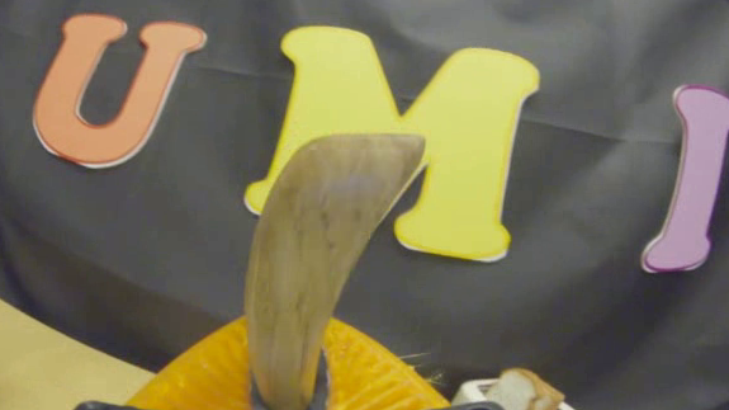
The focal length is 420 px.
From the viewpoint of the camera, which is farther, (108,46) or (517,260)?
(108,46)

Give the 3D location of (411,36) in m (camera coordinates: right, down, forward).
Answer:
(0.073, -0.258, 0.530)

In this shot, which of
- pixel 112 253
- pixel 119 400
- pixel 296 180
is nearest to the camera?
pixel 296 180

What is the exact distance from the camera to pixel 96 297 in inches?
21.33

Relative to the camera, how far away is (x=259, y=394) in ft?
0.303

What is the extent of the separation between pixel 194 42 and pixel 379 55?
292 mm

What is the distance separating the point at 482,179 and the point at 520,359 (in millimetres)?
280

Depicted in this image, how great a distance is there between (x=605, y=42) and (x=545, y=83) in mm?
142

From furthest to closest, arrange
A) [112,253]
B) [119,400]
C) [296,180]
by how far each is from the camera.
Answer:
[112,253]
[119,400]
[296,180]

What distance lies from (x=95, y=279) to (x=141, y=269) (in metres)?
0.096

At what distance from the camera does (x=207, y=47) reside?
22.17 inches

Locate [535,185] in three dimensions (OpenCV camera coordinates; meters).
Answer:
(0.219, -0.022, 0.498)

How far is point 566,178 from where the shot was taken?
49.3 centimetres

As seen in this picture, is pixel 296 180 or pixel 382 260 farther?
pixel 382 260

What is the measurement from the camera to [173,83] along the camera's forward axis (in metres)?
0.559

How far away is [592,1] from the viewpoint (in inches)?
20.11

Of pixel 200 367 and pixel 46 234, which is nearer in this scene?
pixel 200 367

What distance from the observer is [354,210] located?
0.289 ft

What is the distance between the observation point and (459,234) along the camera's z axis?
506mm

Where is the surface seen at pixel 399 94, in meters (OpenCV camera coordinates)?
(0.050, -0.161, 0.526)

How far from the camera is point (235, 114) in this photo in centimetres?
54.8

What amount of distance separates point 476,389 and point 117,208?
22.83 inches

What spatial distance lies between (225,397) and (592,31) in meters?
0.656
